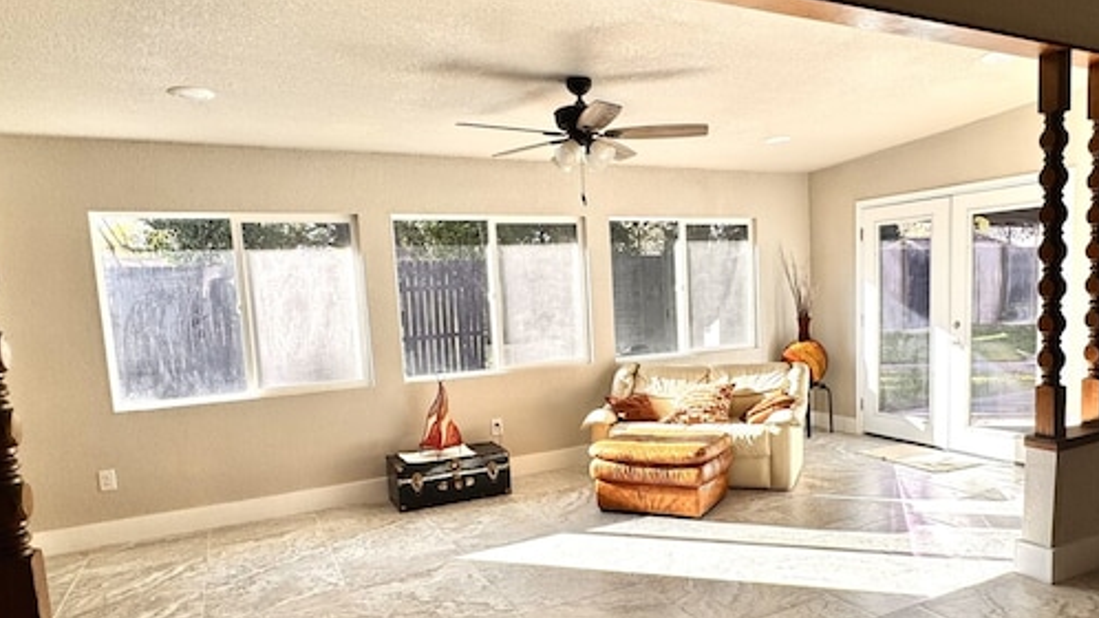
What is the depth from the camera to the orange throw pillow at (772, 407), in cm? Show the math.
Opposite edges: (745, 422), (794, 396)
True size across the line of sight ≈ 40.6 cm
Apparent size = √((794 − 745)² + (422 − 396)²) = 55 px
Focal length ≈ 730 px
Distance from the camera = focal length × true size ÷ apparent size = 730 × 40.6 ÷ 55 = 538.9 cm
